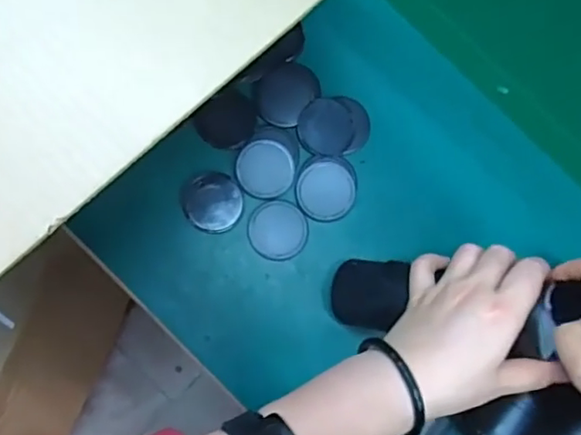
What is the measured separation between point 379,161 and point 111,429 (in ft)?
2.962

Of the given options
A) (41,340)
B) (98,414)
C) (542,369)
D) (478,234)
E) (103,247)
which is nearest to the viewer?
(542,369)

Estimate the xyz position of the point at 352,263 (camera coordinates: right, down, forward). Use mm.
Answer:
(50, 37, 484)

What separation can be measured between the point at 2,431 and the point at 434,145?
2.389 ft

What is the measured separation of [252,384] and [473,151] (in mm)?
286

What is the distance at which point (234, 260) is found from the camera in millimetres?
510

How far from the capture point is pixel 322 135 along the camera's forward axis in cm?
52.5

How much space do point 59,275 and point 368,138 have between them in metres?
0.526

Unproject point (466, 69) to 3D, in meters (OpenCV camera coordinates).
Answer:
(0.164, -0.138, 0.558)

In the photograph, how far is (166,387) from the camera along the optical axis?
119.4cm

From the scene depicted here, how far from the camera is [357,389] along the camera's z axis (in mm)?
330

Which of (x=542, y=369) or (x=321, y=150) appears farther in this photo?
(x=321, y=150)

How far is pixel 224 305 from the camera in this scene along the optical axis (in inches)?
19.85

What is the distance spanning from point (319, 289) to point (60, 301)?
49.2 cm

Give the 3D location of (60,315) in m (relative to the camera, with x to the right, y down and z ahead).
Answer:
(-0.331, 0.142, 0.859)

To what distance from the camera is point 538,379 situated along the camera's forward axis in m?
0.368

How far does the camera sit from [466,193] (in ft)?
1.794

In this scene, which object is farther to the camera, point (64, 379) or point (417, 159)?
point (64, 379)

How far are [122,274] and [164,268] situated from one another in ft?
0.115

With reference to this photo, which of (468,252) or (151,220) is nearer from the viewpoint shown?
(468,252)

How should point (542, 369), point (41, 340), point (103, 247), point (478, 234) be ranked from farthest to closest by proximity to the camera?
point (41, 340) → point (478, 234) → point (103, 247) → point (542, 369)

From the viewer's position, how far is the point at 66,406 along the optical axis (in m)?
0.930

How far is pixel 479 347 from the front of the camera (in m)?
0.352
